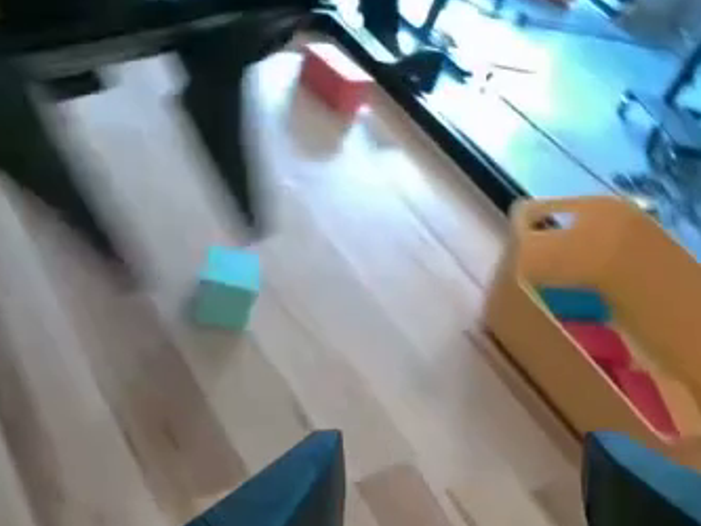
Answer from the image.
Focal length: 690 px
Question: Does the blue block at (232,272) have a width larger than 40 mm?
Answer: no

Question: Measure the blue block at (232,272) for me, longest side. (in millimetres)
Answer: roughly 41 mm

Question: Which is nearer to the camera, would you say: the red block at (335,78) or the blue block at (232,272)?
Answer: the blue block

